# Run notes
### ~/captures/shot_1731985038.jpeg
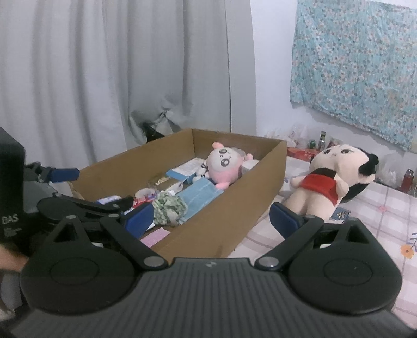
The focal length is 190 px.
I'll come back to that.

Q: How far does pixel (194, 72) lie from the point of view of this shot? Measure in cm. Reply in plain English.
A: The distance from the camera to pixel (194, 72) comes out to 138 cm.
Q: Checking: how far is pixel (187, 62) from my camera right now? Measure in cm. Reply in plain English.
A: Pixel (187, 62) appears at a camera distance of 135 cm.
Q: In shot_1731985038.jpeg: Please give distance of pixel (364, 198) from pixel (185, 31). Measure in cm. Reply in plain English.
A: Between pixel (364, 198) and pixel (185, 31), the distance is 154 cm.
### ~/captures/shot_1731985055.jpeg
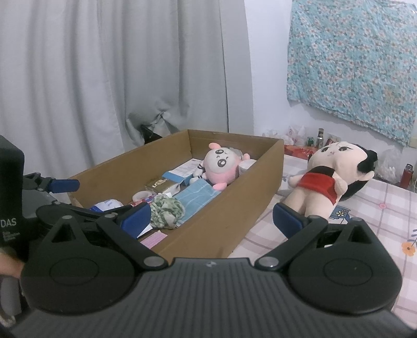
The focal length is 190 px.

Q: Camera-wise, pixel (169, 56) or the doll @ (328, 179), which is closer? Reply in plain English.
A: Between pixel (169, 56) and the doll @ (328, 179), the one closer to the camera is the doll @ (328, 179).
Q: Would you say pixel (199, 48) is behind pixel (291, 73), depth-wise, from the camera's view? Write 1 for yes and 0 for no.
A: 0
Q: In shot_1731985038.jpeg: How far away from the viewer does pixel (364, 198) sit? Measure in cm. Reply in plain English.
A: The depth of pixel (364, 198) is 33 cm.
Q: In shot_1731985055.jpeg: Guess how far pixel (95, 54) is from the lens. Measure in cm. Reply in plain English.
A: In camera coordinates, pixel (95, 54) has a depth of 91 cm.
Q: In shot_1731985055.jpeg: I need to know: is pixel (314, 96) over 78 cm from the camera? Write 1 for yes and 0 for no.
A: 1
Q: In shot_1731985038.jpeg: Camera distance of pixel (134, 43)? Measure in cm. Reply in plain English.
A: Looking through the camera, pixel (134, 43) is about 114 cm away.
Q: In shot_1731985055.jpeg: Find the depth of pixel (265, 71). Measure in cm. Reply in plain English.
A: From where the picture was taken, pixel (265, 71) is about 140 cm away.
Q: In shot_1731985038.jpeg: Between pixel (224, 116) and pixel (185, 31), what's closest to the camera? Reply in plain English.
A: In the comparison between pixel (224, 116) and pixel (185, 31), the closer to the camera is pixel (185, 31).
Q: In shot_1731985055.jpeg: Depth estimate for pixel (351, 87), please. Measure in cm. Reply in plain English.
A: Relative to the camera, pixel (351, 87) sits at a depth of 122 cm.
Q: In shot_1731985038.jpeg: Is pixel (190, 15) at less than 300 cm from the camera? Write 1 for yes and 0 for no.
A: 1
